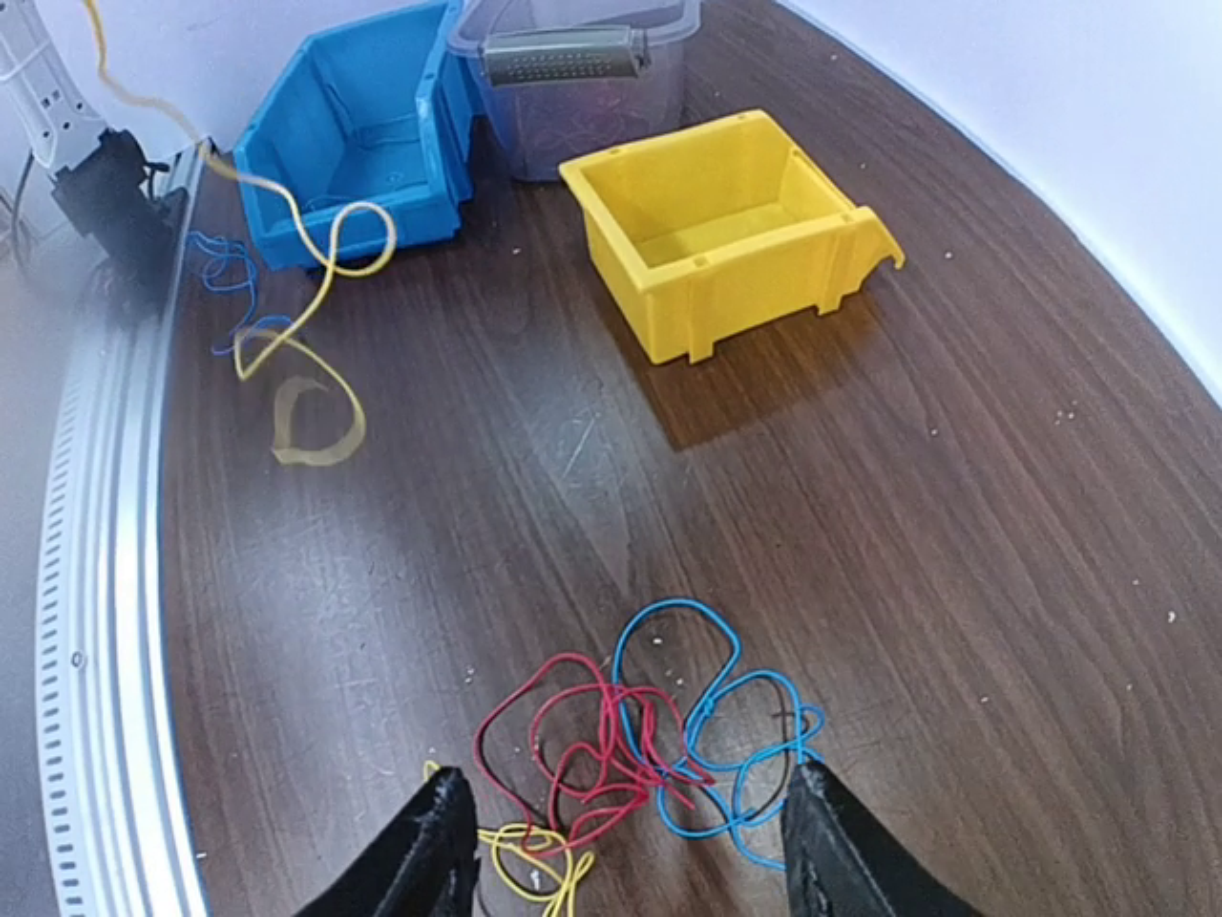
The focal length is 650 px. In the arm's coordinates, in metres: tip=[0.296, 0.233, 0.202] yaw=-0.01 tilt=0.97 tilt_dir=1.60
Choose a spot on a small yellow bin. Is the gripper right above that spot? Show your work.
Small yellow bin: at (791, 243)
Spot straight below the gripper: (656, 810)
Gap right in the image ~ 0.079 m
Gap up in the image ~ 0.254 m
Image right, in the arm's axes = (cos(yaw), sin(yaw)) = (cos(-0.01), sin(-0.01)) = (1.000, -0.010)
Image up, in the arm's axes = (-sin(yaw), cos(yaw)) = (0.010, 1.000)
Move = gap right * image right + gap up * image up = 0.079 * (1.000, -0.010) + 0.254 * (0.010, 1.000) = (0.082, 0.253) m
Goal = tip + move = (0.296, 0.233) + (0.082, 0.253) = (0.378, 0.486) m
Distance to move = sqrt(0.082**2 + 0.253**2) = 0.266 m
Lined up (within 0.02 m)? 0.266 >= 0.02, so no
